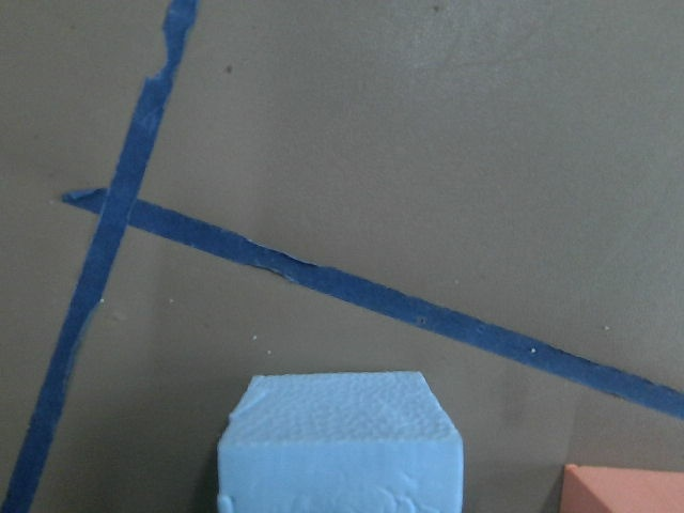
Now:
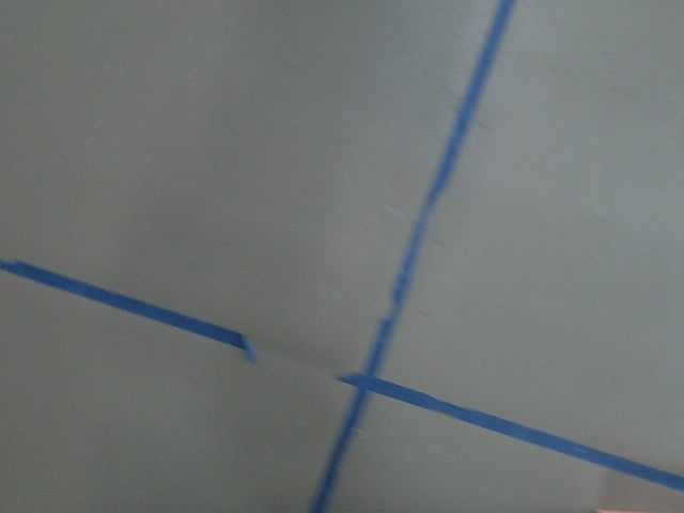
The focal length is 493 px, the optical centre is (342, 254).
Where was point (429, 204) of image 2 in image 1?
out of view
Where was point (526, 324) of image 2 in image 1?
[323, 63]
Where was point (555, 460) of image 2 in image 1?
[362, 327]
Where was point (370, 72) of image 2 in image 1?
out of view
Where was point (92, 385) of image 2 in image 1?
out of view
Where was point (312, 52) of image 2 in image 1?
out of view
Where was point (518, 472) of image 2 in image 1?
[292, 346]
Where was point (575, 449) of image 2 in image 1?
[401, 310]
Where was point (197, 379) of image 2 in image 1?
out of view
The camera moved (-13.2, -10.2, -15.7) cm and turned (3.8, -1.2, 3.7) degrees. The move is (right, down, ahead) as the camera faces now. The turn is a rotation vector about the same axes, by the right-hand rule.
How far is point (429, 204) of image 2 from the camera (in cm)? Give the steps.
Same point in image 1: out of view, so can't triangulate
Estimated depth ≈ 33.4 cm
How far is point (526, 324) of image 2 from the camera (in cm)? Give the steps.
Same point in image 1: (323, 63)
Lens distortion: small
Without the rotation = (323, 63) rotated by (-3.8, 1.2, -3.7) degrees = (323, 101)
Parallax in y = 101 - 324 = -223 px
Pixels from centre = 101 - 254 = -153 px
Depth = (focal length · move down - pixels from centre · move ahead) / parallax = (493 · (-10.2) - (-153) · (-15.7)) / (-223) = (-5028.6 - 2402.1) / (-223) = -7430.7 / (-223) = 33.3 cm
